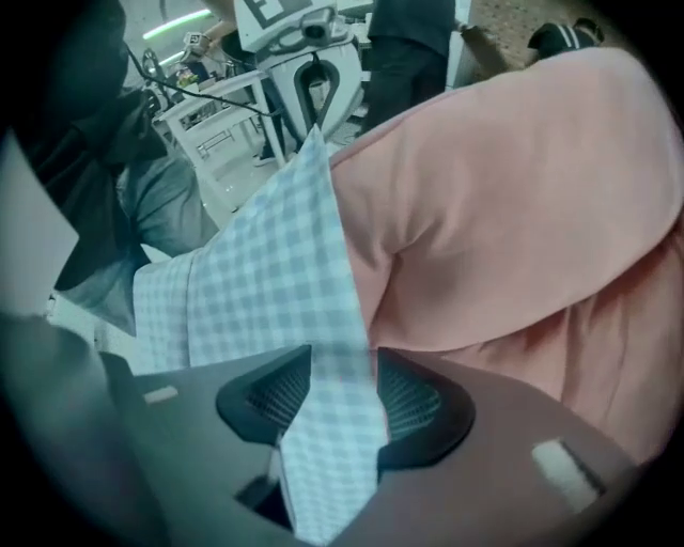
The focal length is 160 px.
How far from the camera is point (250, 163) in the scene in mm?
1272

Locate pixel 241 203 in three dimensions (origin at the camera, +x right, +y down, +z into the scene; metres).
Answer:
(-0.804, -0.491, 1.060)

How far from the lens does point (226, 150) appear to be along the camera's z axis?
57.01 inches

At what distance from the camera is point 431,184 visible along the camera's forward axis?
0.227 ft

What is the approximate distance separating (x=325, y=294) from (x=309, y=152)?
11.1 centimetres

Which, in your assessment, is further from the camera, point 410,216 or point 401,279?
point 401,279

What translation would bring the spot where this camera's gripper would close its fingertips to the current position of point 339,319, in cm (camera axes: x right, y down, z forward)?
(0.2, -1.7, 0.0)

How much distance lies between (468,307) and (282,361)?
4.53 inches

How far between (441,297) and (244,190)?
1.51 m

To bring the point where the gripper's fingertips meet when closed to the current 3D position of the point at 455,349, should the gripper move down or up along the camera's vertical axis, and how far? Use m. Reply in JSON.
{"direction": "down", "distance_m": 0.028}

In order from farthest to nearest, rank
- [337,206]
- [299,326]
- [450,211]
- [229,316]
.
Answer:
[229,316] > [299,326] > [337,206] > [450,211]

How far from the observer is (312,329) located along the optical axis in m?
0.12

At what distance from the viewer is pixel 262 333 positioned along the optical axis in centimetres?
13.5

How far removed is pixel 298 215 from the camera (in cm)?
11.7

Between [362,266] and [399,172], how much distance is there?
2.37 inches

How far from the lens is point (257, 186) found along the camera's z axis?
1126 mm

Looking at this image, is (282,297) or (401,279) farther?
(282,297)

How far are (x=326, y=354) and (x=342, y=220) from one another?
0.10 metres

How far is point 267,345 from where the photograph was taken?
0.13 m

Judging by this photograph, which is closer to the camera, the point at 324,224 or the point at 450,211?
the point at 450,211

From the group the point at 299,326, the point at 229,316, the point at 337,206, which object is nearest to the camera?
the point at 337,206

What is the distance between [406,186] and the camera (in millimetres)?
77

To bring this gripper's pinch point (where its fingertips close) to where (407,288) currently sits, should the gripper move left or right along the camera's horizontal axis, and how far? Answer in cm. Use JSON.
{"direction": "right", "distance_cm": 4.8}

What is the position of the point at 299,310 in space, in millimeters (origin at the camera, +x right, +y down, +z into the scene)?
(-36, 33, 120)

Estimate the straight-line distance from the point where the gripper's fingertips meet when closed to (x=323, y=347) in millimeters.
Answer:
14

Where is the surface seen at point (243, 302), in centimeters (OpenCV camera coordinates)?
(-10.0, 3.4, 13.9)
